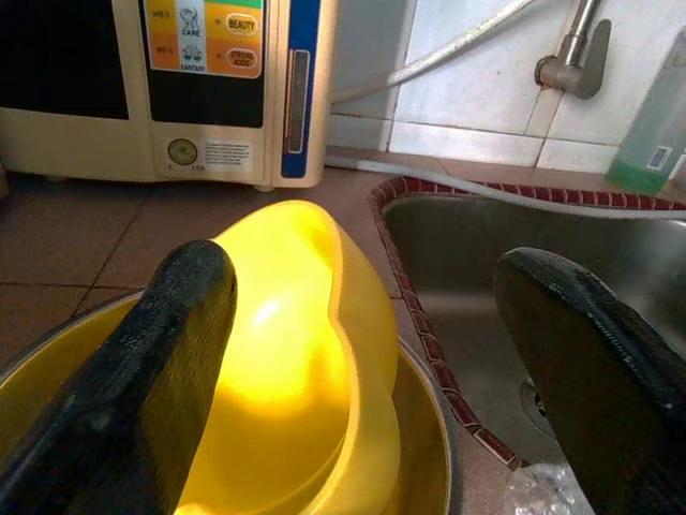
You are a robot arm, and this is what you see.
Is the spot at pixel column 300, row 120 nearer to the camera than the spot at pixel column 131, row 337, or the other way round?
The spot at pixel column 131, row 337.
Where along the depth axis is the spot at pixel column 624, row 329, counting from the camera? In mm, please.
67 mm.
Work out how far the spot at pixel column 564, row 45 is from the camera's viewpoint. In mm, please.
433 mm.
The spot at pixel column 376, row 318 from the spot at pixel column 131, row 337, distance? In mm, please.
80 mm.
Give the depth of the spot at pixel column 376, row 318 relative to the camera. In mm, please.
132 mm.
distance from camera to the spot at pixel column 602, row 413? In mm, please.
68 mm.
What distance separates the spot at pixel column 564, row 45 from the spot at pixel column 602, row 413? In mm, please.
475 mm.
